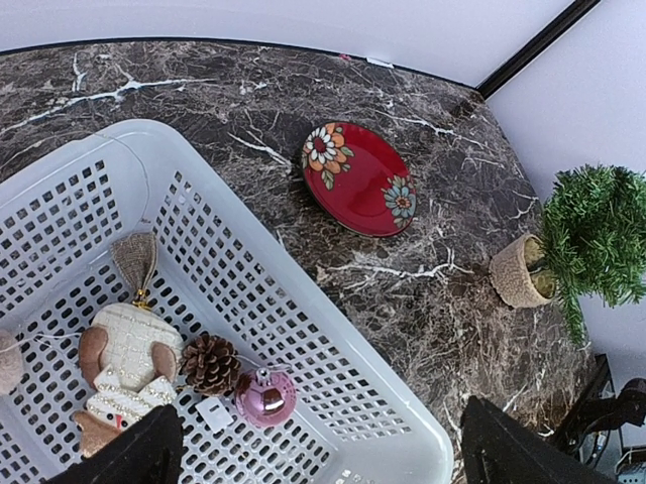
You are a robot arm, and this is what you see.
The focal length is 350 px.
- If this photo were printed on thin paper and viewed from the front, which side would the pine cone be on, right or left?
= left
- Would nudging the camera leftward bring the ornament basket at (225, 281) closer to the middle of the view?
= yes
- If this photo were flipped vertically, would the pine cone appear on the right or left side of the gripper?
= left
